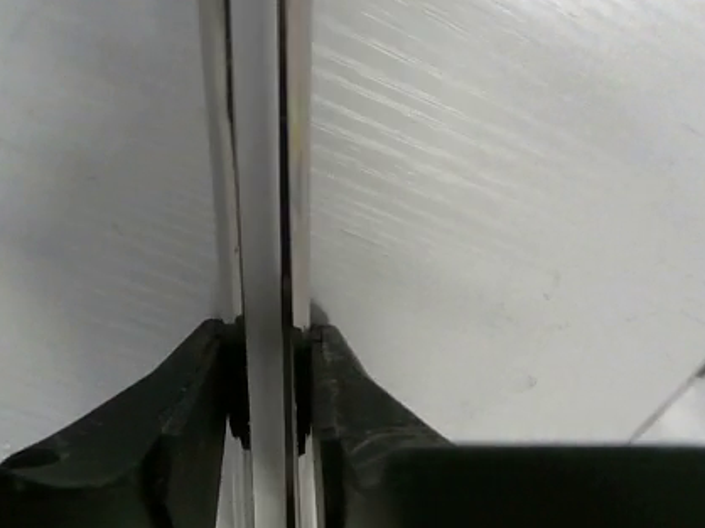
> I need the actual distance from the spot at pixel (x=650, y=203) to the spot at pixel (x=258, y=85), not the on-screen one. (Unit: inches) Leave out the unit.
3.2
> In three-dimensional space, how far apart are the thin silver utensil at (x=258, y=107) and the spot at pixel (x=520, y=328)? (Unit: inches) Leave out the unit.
3.0
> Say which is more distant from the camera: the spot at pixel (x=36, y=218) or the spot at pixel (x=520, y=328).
spot at pixel (x=520, y=328)
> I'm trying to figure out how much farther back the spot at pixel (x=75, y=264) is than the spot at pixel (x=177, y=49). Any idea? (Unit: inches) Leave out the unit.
0.8
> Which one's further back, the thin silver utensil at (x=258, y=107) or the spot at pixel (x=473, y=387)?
spot at pixel (x=473, y=387)
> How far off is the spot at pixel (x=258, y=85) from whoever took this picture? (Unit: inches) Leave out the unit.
4.7
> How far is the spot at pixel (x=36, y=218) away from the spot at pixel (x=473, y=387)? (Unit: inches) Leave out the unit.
4.2
